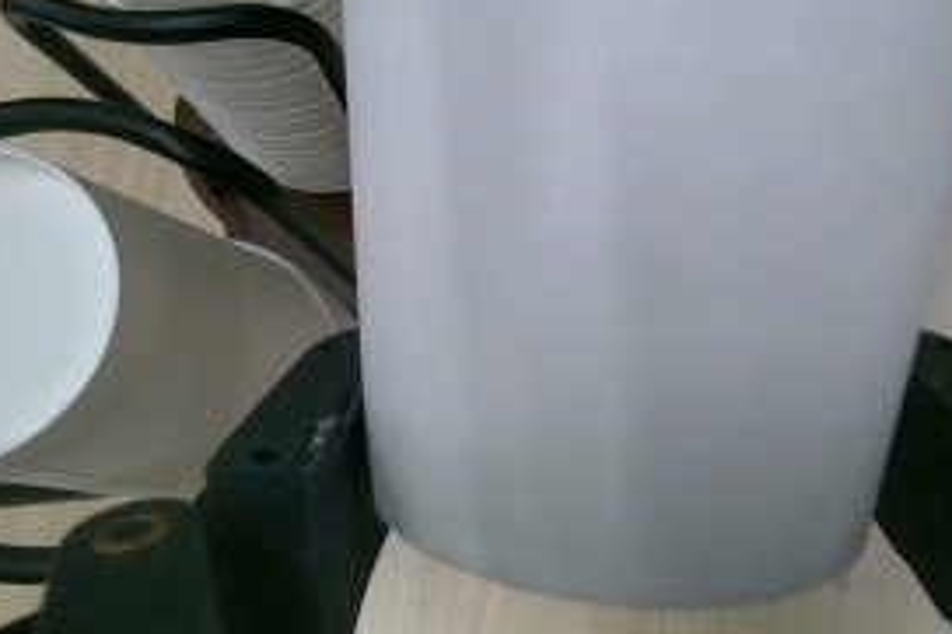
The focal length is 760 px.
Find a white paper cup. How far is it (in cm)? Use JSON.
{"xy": [57, 338], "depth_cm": 12.3}
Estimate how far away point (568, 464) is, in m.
0.061
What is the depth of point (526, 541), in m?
0.065
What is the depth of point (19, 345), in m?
0.124
